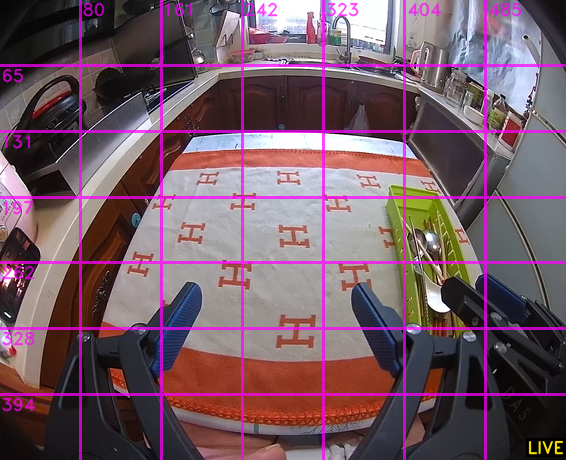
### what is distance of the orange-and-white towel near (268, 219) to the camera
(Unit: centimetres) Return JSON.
{"estimate_cm": 37.1}

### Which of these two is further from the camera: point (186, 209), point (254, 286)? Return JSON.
{"estimate": "point (186, 209)"}

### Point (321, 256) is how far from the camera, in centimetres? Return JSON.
{"estimate_cm": 32.0}

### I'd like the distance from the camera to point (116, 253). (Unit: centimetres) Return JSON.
{"estimate_cm": 39.5}

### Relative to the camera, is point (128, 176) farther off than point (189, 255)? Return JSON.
{"estimate": true}

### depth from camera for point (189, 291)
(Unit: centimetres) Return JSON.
{"estimate_cm": 10.1}

